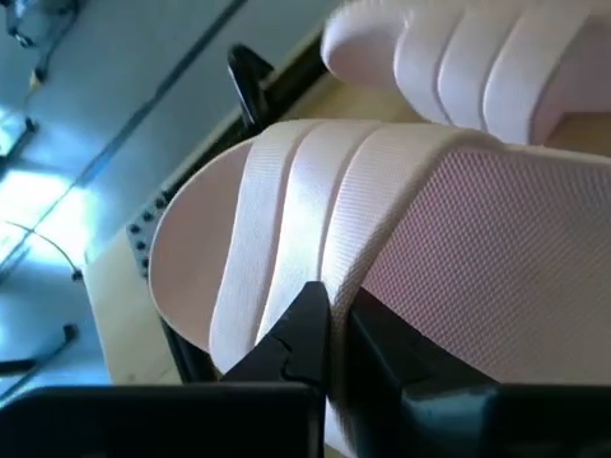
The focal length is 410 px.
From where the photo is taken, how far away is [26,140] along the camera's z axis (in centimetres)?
228.2

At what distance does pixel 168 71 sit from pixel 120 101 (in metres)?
0.32

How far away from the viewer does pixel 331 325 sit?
0.275 feet

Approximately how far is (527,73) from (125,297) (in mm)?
408

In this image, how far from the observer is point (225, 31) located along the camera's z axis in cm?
162.0

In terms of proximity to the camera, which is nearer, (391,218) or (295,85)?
(391,218)

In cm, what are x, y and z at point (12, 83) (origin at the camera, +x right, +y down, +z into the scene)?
(-172.4, -85.7, 239.3)

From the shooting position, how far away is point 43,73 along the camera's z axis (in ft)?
7.52

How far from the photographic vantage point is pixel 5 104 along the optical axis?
2384 millimetres

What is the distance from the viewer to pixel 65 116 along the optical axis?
6.885 ft

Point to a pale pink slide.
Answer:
(427, 242)

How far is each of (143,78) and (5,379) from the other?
64.00 inches

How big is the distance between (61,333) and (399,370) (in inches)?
83.86

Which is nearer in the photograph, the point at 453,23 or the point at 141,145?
the point at 453,23

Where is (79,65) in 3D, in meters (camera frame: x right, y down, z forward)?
(-1.169, -0.846, 2.114)

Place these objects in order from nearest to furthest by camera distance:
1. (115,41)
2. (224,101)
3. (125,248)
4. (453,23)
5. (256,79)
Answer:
(453,23), (256,79), (125,248), (224,101), (115,41)

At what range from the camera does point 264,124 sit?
0.34m

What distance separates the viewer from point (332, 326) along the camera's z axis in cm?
8.7
